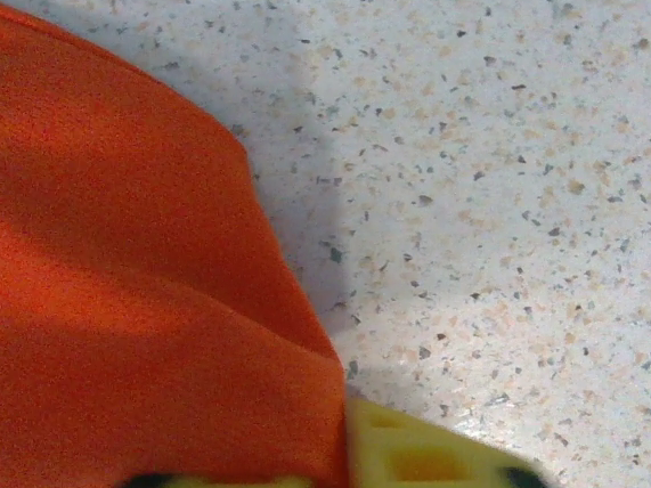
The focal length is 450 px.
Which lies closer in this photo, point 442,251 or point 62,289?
point 62,289

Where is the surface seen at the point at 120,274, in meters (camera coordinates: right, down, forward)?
(-0.038, 0.006, 0.082)

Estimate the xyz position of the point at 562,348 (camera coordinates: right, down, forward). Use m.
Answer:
(0.066, 0.029, 0.122)

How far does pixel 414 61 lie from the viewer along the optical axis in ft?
0.39

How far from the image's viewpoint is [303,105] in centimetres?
11.8

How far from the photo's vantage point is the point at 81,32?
0.384 feet

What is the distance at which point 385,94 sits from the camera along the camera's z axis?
4.65 inches

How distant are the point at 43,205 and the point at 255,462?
0.06 metres

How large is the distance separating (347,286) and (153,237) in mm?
52

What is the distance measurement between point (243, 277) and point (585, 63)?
104 mm

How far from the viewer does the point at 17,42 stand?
3.96 inches

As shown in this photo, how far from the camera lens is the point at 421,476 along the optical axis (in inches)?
2.82

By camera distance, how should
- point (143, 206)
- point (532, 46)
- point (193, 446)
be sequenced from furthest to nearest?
point (532, 46) > point (143, 206) > point (193, 446)

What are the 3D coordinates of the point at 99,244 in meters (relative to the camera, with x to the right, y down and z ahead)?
(-0.044, 0.000, 0.086)

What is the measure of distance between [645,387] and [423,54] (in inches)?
4.36

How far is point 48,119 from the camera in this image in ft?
0.30

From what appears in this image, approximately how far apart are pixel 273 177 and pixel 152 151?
3.2cm

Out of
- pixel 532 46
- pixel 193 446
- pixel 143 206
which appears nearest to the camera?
pixel 193 446

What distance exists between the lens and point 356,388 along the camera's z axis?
0.404 feet

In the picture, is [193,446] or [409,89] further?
[409,89]

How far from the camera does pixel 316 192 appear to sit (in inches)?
4.72

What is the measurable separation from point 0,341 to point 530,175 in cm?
12.3

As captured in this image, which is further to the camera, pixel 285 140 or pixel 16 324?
pixel 285 140
